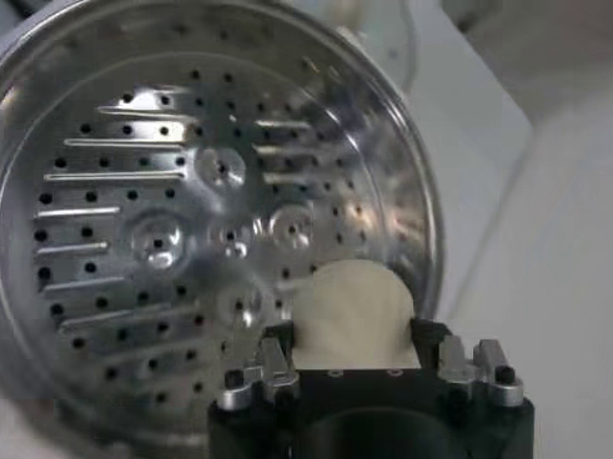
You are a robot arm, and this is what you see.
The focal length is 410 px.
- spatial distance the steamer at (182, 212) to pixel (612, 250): 18.8 in
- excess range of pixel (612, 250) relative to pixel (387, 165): 4.5 in
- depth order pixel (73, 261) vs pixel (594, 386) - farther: pixel (594, 386)
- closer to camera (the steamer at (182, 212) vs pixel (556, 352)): the steamer at (182, 212)
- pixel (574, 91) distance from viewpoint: 28.4 in
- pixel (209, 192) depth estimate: 12.3 in
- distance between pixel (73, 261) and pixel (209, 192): 3.9 in
